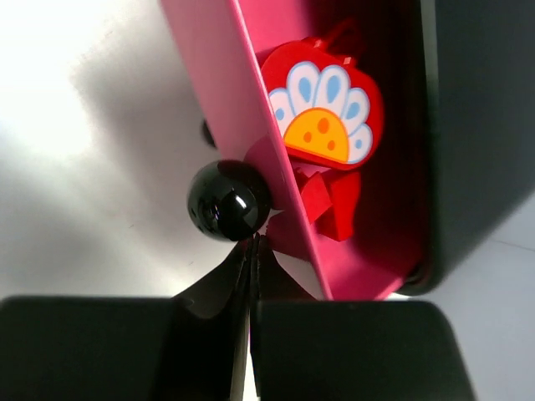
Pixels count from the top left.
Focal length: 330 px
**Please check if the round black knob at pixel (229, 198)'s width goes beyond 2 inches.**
no

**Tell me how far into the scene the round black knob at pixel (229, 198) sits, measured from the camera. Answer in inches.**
4.3 inches

